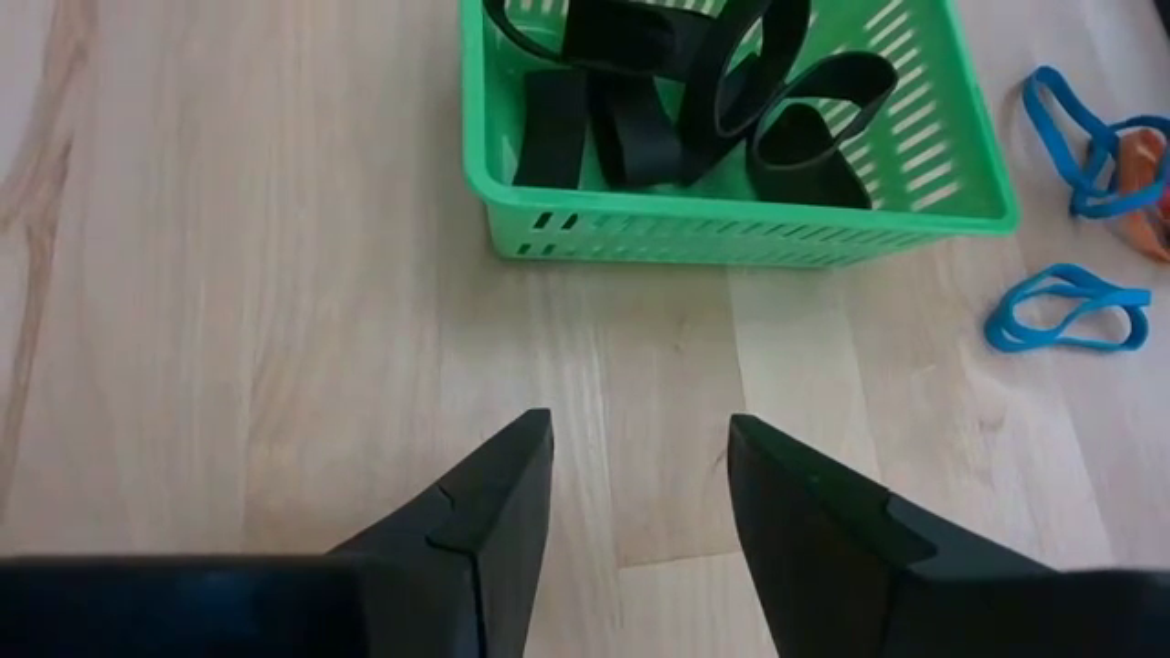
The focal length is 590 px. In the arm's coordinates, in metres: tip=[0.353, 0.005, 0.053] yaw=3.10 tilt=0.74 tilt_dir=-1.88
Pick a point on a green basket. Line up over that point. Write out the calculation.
Green basket: pixel (924, 156)
Spot straight below the gripper: (575, 471)
Gap right in the picture ≈ 0.103 m
Gap up in the picture ≈ 0.095 m
Picture right, in the arm's axes = (cos(yaw), sin(yaw)) = (cos(3.10), sin(3.10)) = (-0.999, 0.042)
Picture up, in the arm's axes = (-sin(yaw), cos(yaw)) = (-0.042, -0.999)
Move = gap right × picture right + gap up × picture up = 0.103 × (-0.999, 0.042) + 0.095 × (-0.042, -0.999) = (-0.107, -0.091) m
Goal = tip + move = (0.353, 0.005) + (-0.107, -0.091) = (0.246, -0.086) m
Length of the move = √((-0.107)² + (-0.091)²) = 0.140 m
Lined up to begin with (within 0.02 m)? 0.140 ≥ 0.02, so no
